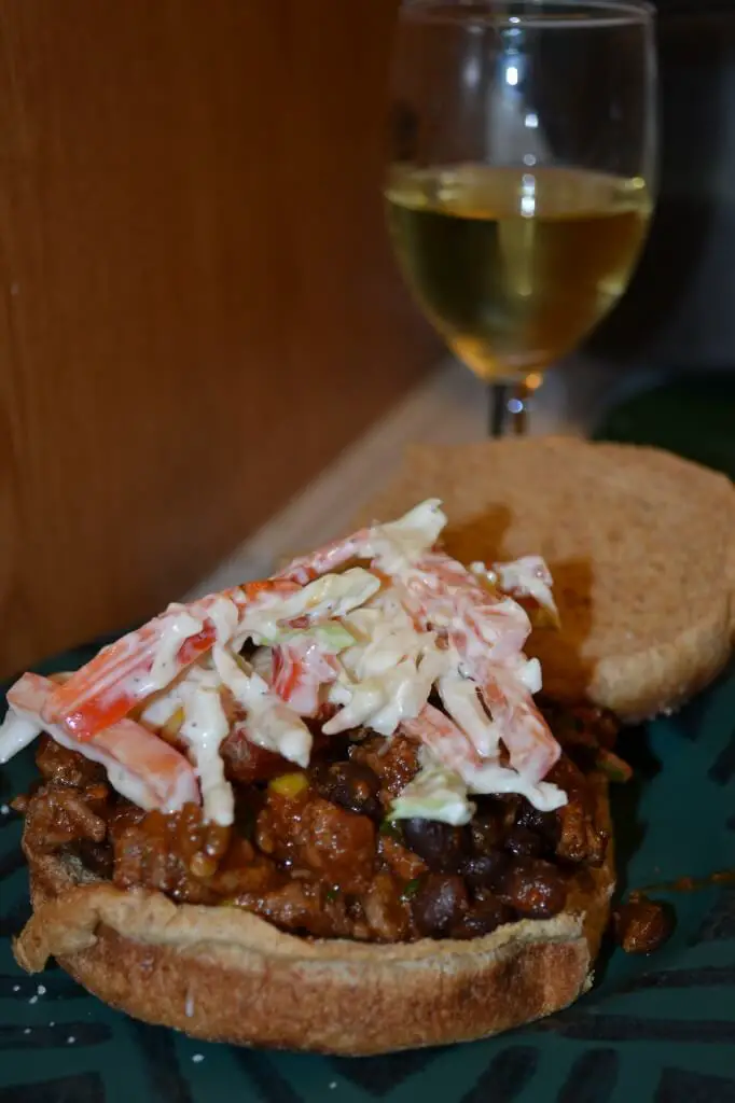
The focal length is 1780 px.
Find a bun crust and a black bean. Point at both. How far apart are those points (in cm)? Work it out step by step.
Bun crust: pixel (296, 971), depth ≈ 31.2 cm
Black bean: pixel (437, 843), depth ≈ 31.6 cm
Difference across the image ≈ 3.3 cm
Depth difference = 31.6 − 31.2 = 0.4 cm
Distance = √(difference across the image² + depth difference²) = √(3.3² + 0.4²) = 3.3 cm
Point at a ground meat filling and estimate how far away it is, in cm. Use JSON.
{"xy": [336, 841], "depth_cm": 31.6}
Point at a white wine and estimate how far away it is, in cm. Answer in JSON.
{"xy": [515, 257], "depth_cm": 44.8}
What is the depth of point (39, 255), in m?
0.42
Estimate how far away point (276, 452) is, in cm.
57.0
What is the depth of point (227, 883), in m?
0.31
